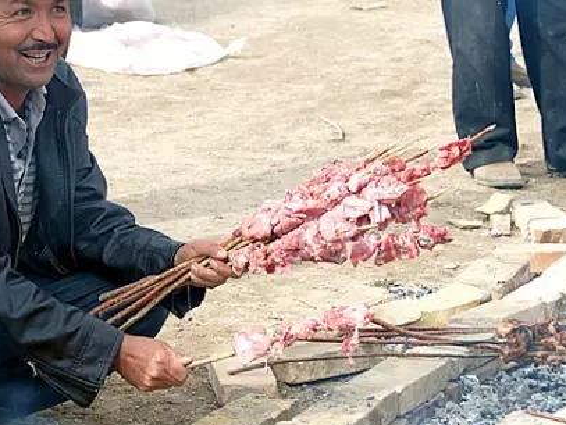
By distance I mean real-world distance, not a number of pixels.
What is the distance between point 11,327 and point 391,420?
40.9 inches

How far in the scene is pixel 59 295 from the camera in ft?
14.5

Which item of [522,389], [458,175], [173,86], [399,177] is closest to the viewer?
[399,177]

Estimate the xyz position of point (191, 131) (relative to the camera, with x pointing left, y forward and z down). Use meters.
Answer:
(0.49, 8.13, -0.43)

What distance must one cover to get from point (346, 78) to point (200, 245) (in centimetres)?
524

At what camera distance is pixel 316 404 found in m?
4.11

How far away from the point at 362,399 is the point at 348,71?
5619 millimetres

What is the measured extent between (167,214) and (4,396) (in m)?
2.31

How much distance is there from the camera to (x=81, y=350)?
156 inches

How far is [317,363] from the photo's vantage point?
4.41 metres

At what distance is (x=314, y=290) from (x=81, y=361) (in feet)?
5.64

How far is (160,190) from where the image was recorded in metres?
6.98

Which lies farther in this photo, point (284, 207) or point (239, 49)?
point (239, 49)

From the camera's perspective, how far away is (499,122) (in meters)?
6.93

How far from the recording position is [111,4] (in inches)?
408

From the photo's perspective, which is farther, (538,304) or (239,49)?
(239,49)

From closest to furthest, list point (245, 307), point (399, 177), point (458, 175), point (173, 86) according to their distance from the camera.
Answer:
point (399, 177), point (245, 307), point (458, 175), point (173, 86)

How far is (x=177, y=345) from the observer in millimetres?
5074

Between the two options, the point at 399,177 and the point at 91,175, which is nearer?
the point at 399,177

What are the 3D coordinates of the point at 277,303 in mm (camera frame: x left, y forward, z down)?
(20, 5442, 323)

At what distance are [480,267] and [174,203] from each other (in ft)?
6.18

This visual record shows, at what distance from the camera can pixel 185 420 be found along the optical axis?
4.55 metres

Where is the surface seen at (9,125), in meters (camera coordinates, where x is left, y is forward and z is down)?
(0.75, 4.20, -0.24)
